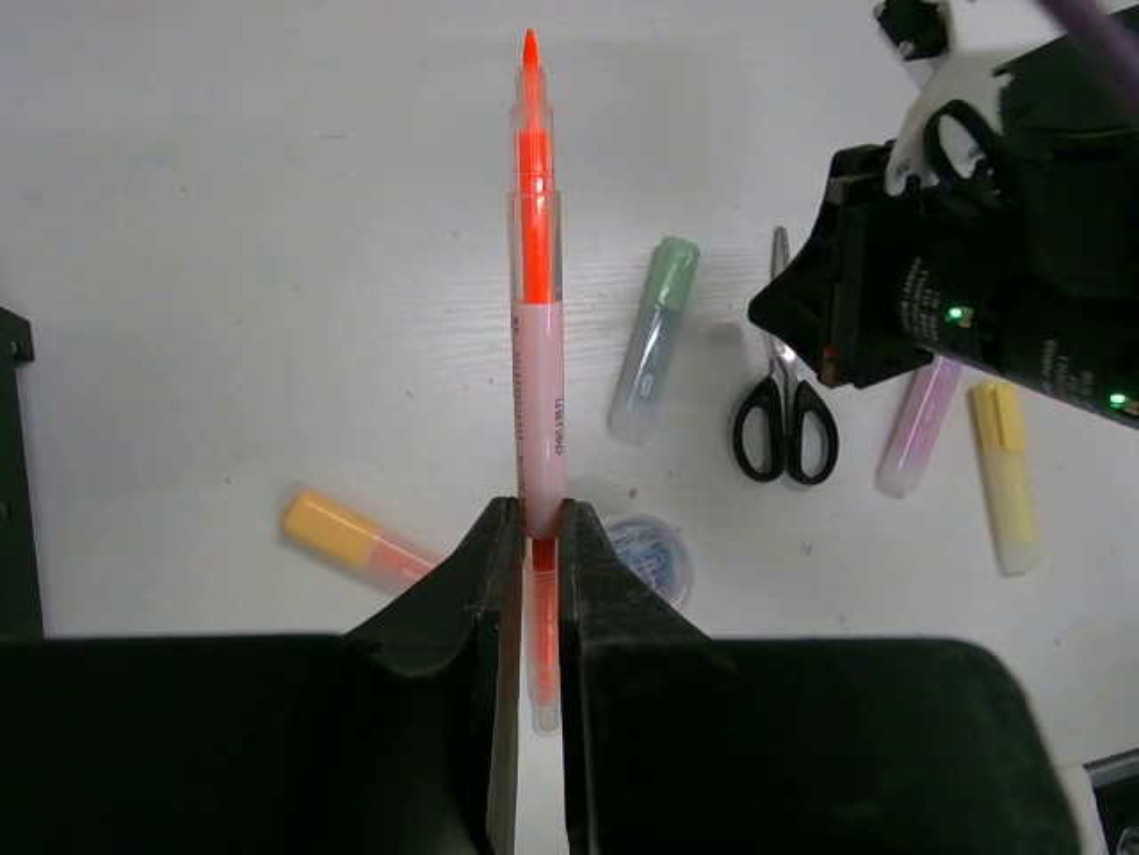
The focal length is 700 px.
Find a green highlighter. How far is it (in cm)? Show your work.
Location: (673, 259)
Opposite edges: (626, 440), (680, 239)
Apparent size = sqrt((680 - 626)^2 + (440 - 239)^2) = 208 px
True size: about 11.9 cm
Distance = focal length * true size / apparent size = 700 * 11.9 / 208 = 40.0 cm
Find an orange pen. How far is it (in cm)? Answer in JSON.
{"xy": [536, 203], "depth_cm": 12.3}
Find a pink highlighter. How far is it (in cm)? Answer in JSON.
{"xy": [935, 382], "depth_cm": 42.0}
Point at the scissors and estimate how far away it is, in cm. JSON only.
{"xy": [785, 399], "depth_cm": 40.5}
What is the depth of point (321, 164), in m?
0.373
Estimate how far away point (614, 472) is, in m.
0.384
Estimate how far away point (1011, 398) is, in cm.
42.4
